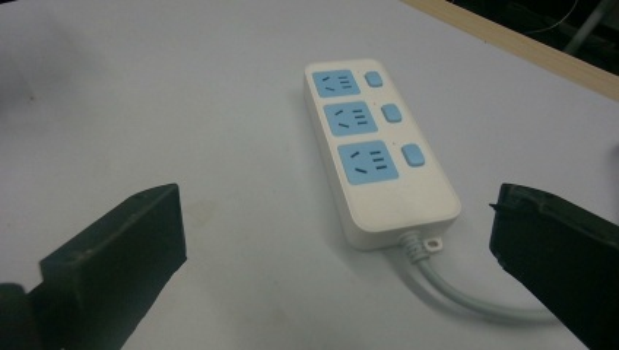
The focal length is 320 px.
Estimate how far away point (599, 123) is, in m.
0.286
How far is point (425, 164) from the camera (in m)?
0.213
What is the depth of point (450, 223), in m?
0.194
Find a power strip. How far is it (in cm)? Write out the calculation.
Pixel: (380, 153)
Edges: (324, 164), (422, 135)
Span in pixels = sqrt((422 - 324)^2 + (164 - 135)^2) = 102 px
Physical span ≈ 7.3 cm
Distance from the camera = focal length * physical span / span in pixels = 320 * 7.3 / 102 = 22.9 cm
